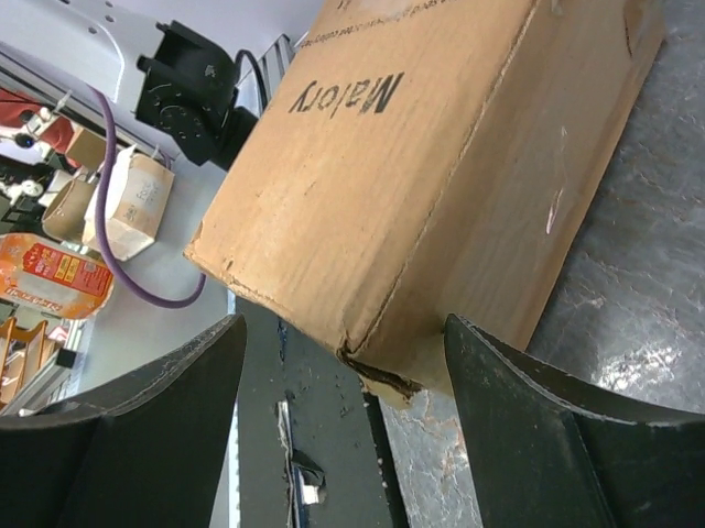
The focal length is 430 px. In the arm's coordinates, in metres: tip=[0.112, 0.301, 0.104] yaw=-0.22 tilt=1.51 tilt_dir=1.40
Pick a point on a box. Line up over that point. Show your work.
Box: at (412, 182)
Spot straight below the gripper: (345, 325)
Gap right in the picture ≈ 0.038 m
Gap up in the picture ≈ 0.037 m
Picture right, in the arm's axes = (cos(yaw), sin(yaw)) = (cos(-0.22), sin(-0.22)) = (0.976, -0.218)
Picture up, in the arm's axes = (-sin(yaw), cos(yaw)) = (0.218, 0.976)
Move = gap right × picture right + gap up × picture up = 0.038 × (0.976, -0.218) + 0.037 × (0.218, 0.976) = (0.045, 0.028) m
Goal = tip + move = (0.112, 0.301) + (0.045, 0.028) = (0.157, 0.329) m
Length of the move = √(0.045² + 0.028²) = 0.053 m
Lined up before the move (within 0.02 m)? 0.053 ≥ 0.02, so no
